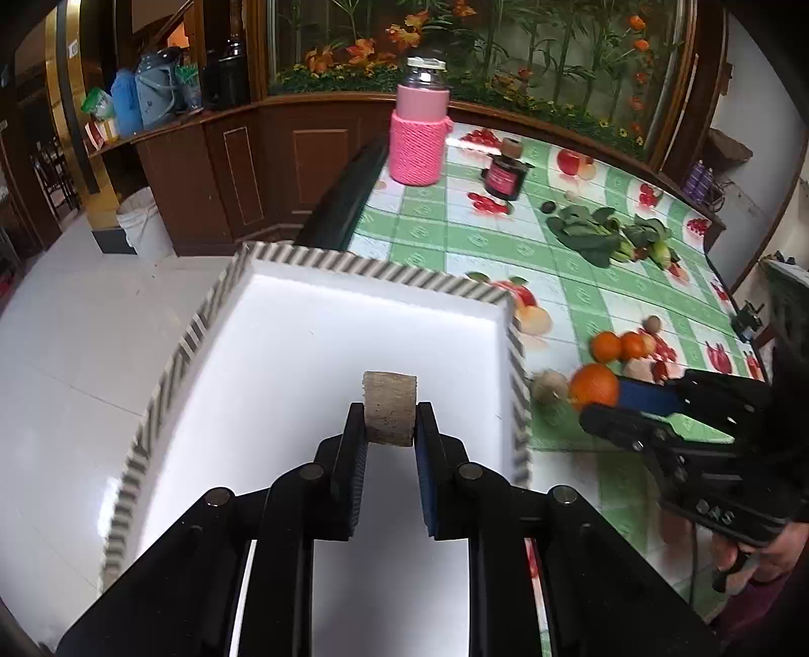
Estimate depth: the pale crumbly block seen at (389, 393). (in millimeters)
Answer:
110 millimeters
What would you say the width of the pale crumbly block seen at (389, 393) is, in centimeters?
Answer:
2 centimeters
